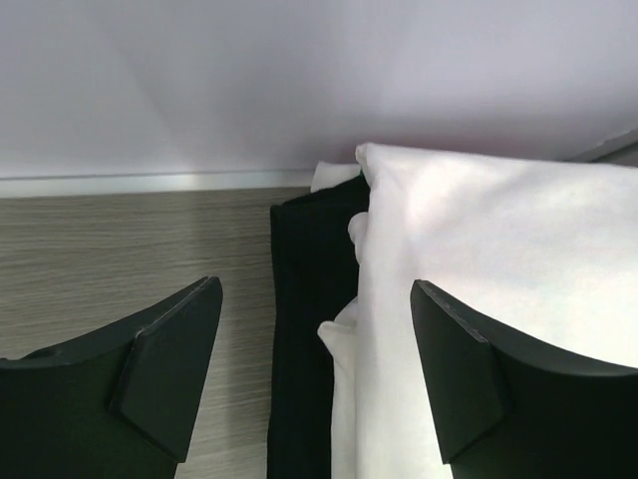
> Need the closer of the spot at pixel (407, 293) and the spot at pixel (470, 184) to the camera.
The spot at pixel (407, 293)
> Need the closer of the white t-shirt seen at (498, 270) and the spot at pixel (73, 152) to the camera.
The white t-shirt seen at (498, 270)
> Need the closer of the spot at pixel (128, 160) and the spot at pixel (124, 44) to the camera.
The spot at pixel (124, 44)
